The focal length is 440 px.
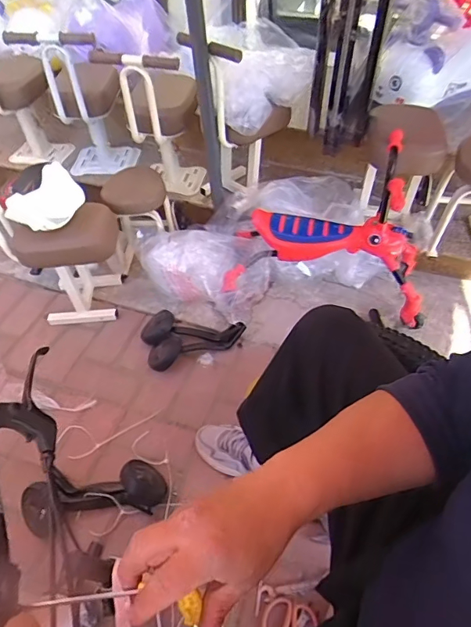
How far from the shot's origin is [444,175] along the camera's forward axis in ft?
4.253

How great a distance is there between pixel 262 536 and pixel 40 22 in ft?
6.255

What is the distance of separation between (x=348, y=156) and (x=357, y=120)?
115 mm

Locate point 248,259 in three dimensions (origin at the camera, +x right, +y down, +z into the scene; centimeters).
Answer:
(3.7, -15.2, 125.5)

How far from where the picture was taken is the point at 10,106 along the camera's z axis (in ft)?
4.990

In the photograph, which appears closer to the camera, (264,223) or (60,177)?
(60,177)

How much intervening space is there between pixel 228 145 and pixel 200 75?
8.42 inches

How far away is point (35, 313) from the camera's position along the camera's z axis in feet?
4.352

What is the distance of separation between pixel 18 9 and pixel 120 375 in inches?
55.48

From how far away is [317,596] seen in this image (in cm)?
83.4

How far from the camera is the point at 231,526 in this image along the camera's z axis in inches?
13.38

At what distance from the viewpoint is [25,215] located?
105.4cm

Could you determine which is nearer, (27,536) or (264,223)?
(27,536)

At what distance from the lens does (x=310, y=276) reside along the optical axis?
4.413ft

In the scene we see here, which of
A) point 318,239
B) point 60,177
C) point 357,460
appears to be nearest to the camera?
point 357,460

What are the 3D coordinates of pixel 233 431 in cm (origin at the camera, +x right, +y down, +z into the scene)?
(-0.4, 26.7, 100.4)

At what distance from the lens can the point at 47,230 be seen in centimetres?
107.5

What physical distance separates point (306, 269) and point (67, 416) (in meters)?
0.773

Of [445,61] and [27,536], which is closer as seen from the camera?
[27,536]

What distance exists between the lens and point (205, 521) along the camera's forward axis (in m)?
0.339

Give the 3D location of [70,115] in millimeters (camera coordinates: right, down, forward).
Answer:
(-520, -626, 1399)

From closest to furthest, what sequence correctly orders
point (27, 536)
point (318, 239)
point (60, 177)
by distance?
point (27, 536) < point (60, 177) < point (318, 239)

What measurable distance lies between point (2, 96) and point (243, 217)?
0.927 metres
